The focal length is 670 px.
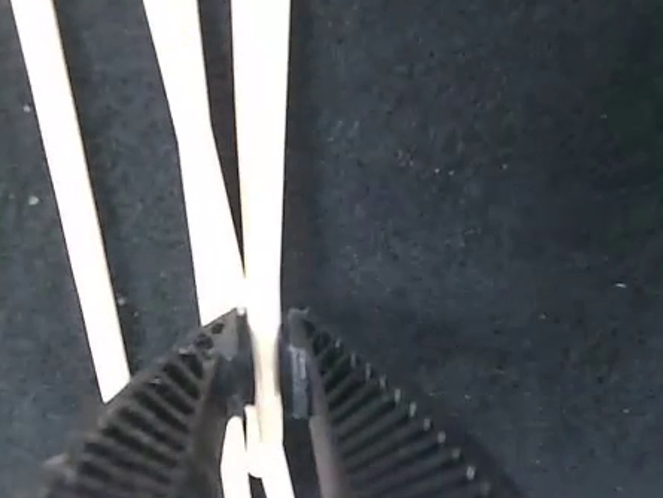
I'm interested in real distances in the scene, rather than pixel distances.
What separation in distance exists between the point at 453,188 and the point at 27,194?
0.256 ft

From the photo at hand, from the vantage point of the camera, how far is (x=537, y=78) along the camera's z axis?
0.403ft

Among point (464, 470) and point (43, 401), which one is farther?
point (43, 401)

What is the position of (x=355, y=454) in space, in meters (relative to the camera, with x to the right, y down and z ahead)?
(0.003, 0.028, 0.094)

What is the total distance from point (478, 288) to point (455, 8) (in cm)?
5.4

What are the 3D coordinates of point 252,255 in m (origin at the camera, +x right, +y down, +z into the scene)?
(-0.015, 0.001, 0.129)

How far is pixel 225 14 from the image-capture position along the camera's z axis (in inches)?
4.42

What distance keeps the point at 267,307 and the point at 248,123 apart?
36 mm

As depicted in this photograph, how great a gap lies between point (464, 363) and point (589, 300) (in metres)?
0.029

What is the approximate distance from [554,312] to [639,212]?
0.026m

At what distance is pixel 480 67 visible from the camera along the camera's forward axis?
0.121 metres

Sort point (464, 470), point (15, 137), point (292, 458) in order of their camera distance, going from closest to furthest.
point (464, 470) < point (15, 137) < point (292, 458)

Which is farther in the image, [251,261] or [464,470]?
[251,261]

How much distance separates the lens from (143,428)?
3.79 inches

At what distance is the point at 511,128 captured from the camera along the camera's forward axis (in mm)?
126

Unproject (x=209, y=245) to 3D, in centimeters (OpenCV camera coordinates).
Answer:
(-2.3, -0.1, 12.8)

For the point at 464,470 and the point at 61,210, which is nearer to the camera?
the point at 464,470

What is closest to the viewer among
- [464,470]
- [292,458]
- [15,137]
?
[464,470]

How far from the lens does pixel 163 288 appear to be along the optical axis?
130 mm

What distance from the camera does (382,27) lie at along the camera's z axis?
0.382 feet

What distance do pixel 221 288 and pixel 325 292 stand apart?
0.021m

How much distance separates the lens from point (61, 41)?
111 millimetres

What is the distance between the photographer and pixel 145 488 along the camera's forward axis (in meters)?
0.087
